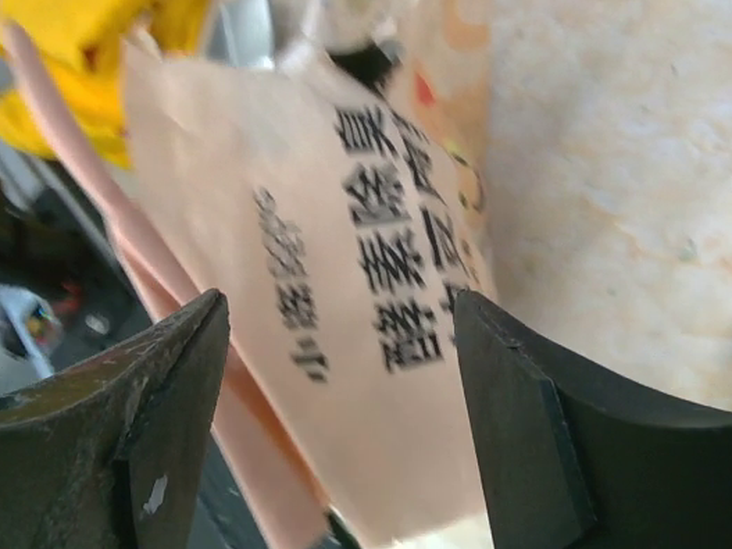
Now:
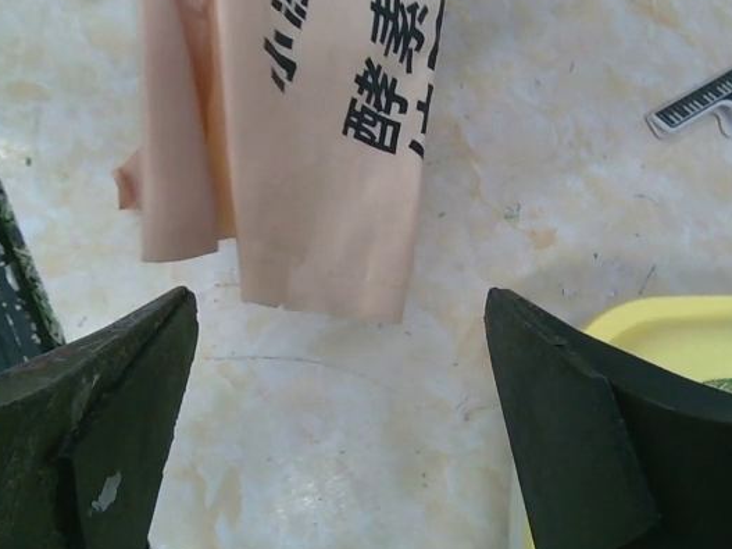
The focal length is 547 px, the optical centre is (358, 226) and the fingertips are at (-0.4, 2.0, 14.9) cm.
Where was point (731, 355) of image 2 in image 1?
out of view
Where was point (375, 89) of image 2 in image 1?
[399, 322]
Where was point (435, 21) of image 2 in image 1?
[425, 232]
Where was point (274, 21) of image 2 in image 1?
[292, 336]
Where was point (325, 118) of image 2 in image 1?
[370, 374]
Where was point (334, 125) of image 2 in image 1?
[380, 373]
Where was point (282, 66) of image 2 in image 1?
[315, 363]
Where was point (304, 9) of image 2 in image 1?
[312, 309]
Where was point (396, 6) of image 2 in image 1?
[382, 250]
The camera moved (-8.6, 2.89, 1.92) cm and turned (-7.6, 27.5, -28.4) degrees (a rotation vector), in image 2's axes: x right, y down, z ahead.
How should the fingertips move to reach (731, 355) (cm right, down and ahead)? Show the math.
Match in image 1: out of view, so can't triangulate
Depth: about 23.4 cm
Right of the camera: about 16.2 cm
Down from the camera: about 5.6 cm
Offset = (right, down, depth) - fingertips = (16.2, 5.6, 23.4) - (-0.4, 2.0, 14.9) = (16.6, 3.6, 8.5) cm
Between the fingers? no
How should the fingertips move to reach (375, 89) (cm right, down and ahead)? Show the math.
Match in image 1: (399, 322)
Lens distortion: small
Corrected for the turn = (399, 322) rotated by (7.6, -27.5, 28.4) degrees = (97, 196)
Shift in x = 97 - 375 = -278 px
Pixels from centre = 97 - 358 = -261 px
Depth = (focal length * move right - pixels from centre * move ahead) / shift = (547 * (-8.6) - (-261) * 1.92) / (-278) = (-4704.2 - (-501.12)) / (-278) = -4203.08 / (-278) = 15.1 cm
Right of the camera = (x - centre x) * depth / focal length = (375 - 358) * 15.1 / 547 = 0.5 cm
Down from the camera = (y - centre y) * depth / focal length = (89 - 226) * 15.1 / 547 = -3.8 cm
Offset = (right, down, depth) - fingertips = (0.5, -3.8, 15.1) - (-0.4, 2.0, 14.9) = (0.9, -5.8, 0.2) cm
Between the fingers? no
